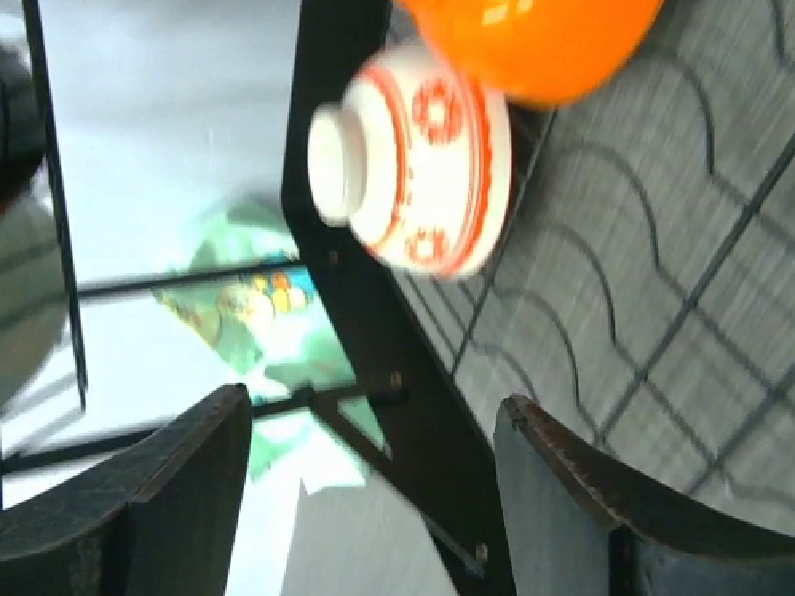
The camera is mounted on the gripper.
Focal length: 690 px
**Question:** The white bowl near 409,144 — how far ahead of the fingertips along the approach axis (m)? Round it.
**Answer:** Around 0.15 m to go.

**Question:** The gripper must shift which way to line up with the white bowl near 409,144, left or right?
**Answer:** The white bowl near 409,144? right.

